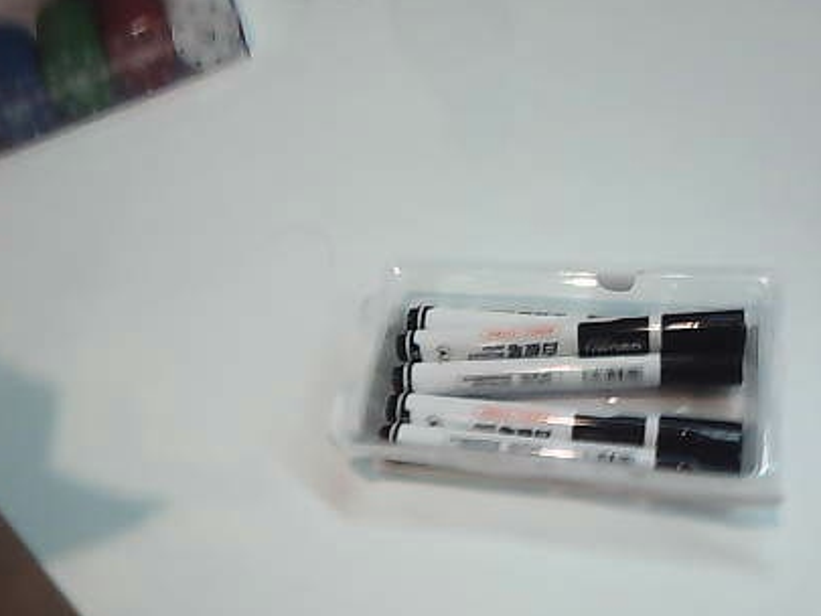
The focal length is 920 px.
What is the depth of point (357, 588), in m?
0.377
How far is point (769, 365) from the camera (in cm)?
37.5
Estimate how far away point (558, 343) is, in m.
0.388
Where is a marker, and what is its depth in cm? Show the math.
Position in the image: (532, 375)
Endpoints: (394, 382), (740, 370)
Size in pixels = sqrt((740 - 394)**2 + (382 - 370)**2) = 346 px
Actual size ~ 14.1 cm
Distance from the camera = focal length * actual size / size in pixels = 920 * 14.1 / 346 = 37.5 cm
